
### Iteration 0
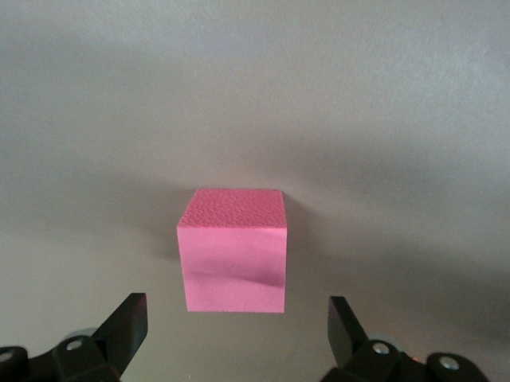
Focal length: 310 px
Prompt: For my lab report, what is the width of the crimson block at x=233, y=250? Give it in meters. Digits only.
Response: 0.060


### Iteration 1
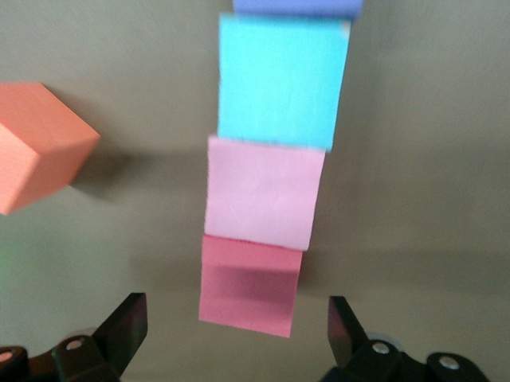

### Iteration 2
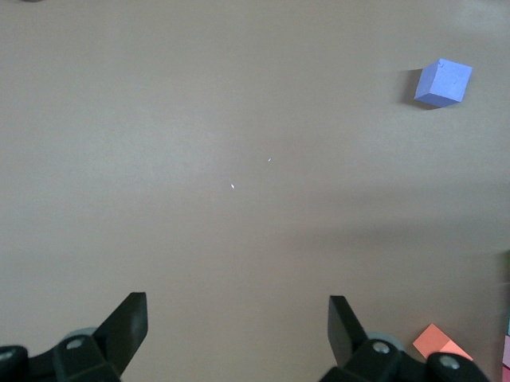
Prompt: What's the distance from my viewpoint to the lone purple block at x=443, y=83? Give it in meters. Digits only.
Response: 0.535

